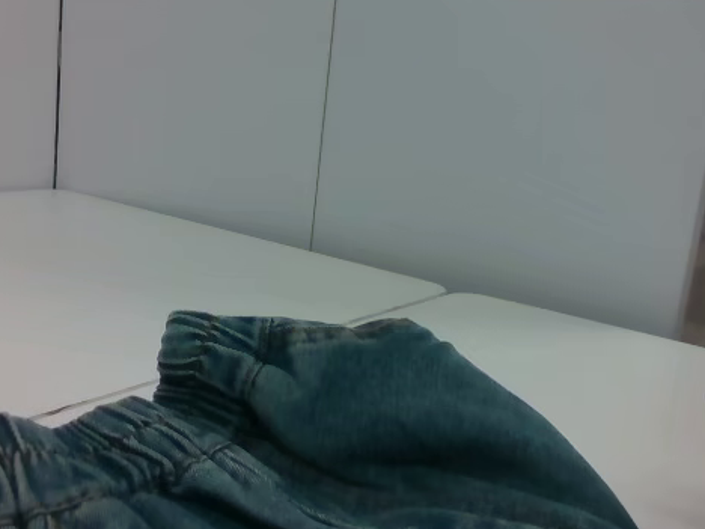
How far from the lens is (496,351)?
27.64 inches

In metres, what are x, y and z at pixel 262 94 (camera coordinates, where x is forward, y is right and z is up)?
(1.018, -0.100, 0.191)

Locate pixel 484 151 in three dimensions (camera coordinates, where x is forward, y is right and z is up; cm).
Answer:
(90.0, 12.8, 11.0)

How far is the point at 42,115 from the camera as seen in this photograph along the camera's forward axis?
1142 millimetres

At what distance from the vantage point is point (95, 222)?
1.007 metres

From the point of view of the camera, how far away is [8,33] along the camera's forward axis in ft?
3.536

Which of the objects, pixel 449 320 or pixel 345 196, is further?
pixel 345 196

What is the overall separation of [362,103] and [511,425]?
25.08 inches

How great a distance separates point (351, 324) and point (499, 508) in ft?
1.284

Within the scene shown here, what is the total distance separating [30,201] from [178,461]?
2.787 feet

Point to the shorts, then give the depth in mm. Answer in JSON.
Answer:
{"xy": [330, 478], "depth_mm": 358}

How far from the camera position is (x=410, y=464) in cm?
36.1

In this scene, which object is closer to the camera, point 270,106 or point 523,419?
point 523,419

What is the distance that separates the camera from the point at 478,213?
910 millimetres

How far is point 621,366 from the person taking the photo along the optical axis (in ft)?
2.315

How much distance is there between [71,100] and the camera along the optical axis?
1.150m

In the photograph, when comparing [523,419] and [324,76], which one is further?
[324,76]

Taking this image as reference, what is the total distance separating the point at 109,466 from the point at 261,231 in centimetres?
73.8
